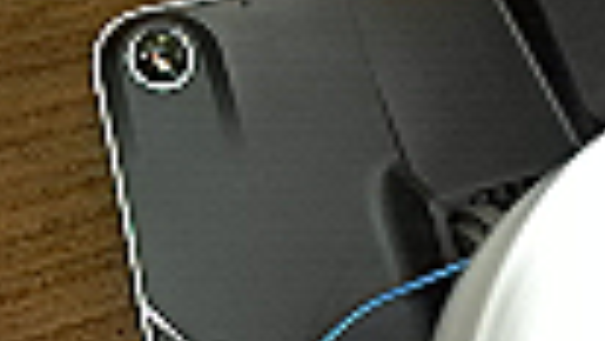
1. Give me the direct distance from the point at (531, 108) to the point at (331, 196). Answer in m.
0.231 metres
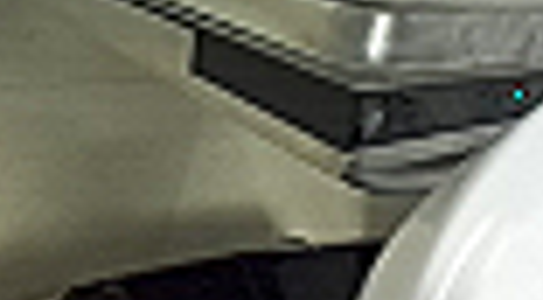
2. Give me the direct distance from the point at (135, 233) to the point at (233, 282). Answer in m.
0.262 metres
